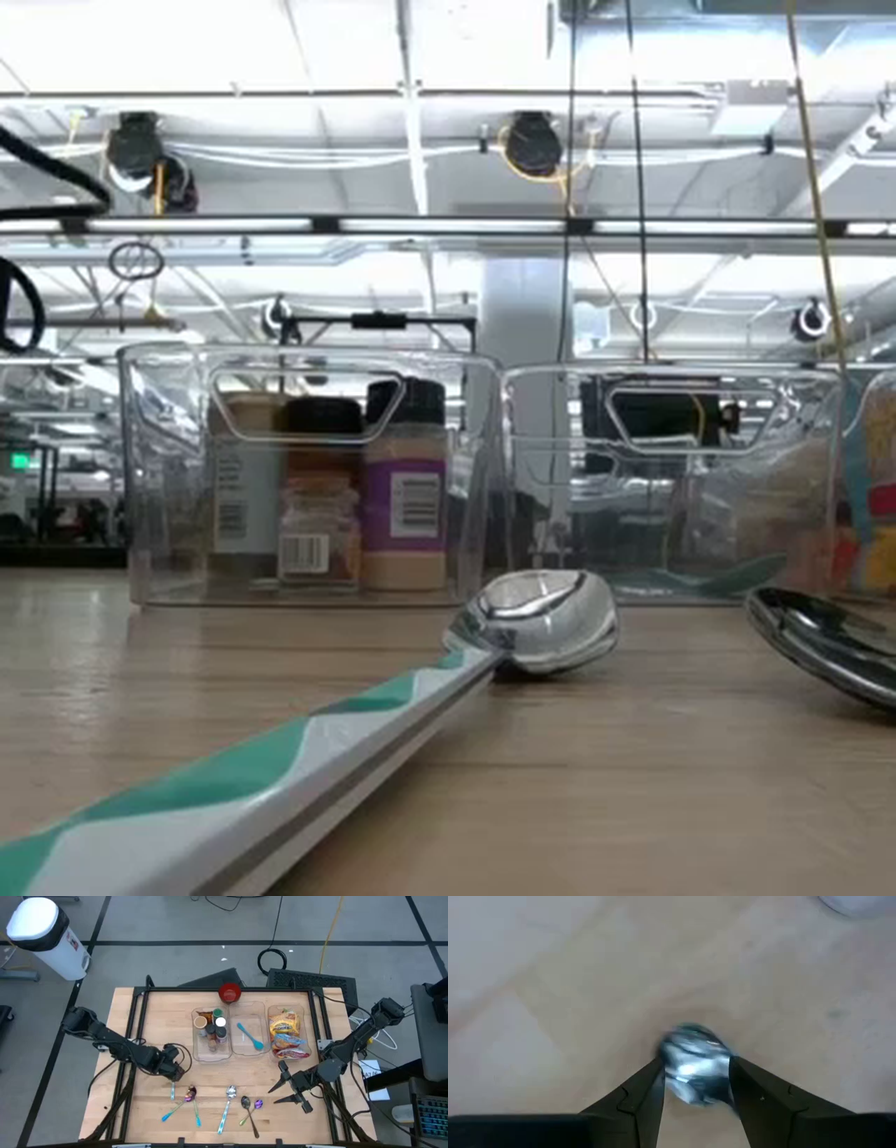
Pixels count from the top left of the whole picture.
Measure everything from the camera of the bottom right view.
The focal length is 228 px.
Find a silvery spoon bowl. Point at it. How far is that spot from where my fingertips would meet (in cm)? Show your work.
Where the fingertips would meet: at (694, 1064), depth ≈ 11.0 cm
Silvery spoon bowl: at (694, 1064), depth ≈ 11.5 cm
Forward = object depth - fingertip depth = 11.5 - 11.0 = 0.5 cm
Right of the fingertips ≈ 0.1 cm
Down from the fingertips ≈ 0.1 cm
Straight-line distance = √(forward² + right² + down²) = √(0.5² + 0.1² + 0.1²) = 0.5 cm
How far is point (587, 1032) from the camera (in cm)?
12.6
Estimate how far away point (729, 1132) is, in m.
0.128
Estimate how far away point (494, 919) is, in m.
0.124
